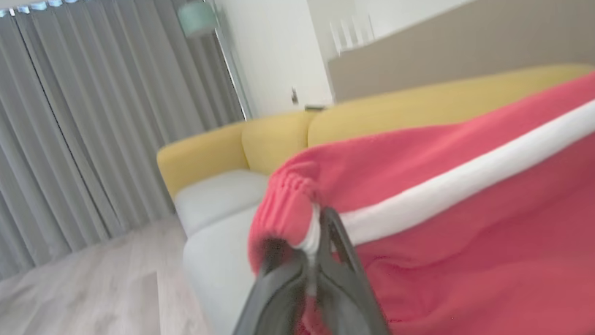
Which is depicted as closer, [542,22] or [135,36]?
[542,22]

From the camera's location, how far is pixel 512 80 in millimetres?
770

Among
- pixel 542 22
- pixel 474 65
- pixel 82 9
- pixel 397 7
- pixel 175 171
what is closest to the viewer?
pixel 542 22

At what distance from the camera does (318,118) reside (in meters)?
1.568

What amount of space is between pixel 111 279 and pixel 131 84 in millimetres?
1780

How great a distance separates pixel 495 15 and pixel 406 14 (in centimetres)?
70.4

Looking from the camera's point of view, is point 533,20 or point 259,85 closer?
point 533,20

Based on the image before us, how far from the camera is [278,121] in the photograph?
1996 millimetres

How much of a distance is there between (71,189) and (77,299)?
1.358m

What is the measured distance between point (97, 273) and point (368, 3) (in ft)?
7.738

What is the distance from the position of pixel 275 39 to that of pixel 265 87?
0.489m

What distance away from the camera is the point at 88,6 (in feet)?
10.119

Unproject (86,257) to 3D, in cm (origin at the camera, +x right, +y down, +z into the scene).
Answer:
(-167.0, 71.1, 281.6)

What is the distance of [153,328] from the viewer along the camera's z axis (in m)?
1.481

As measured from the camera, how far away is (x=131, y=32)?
10.541ft

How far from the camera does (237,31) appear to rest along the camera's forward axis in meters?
2.893

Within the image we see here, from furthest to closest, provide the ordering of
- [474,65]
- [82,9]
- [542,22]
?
[82,9]
[474,65]
[542,22]

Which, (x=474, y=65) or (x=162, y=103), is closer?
(x=474, y=65)

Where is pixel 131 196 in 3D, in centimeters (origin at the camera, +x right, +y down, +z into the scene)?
(-150.5, 26.5, 326.4)

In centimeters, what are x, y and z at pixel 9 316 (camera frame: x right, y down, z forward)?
(-171.9, 88.6, 206.8)

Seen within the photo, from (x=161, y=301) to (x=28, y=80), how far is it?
238.5 cm

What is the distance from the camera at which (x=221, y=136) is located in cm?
270.0

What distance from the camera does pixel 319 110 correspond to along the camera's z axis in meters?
1.716
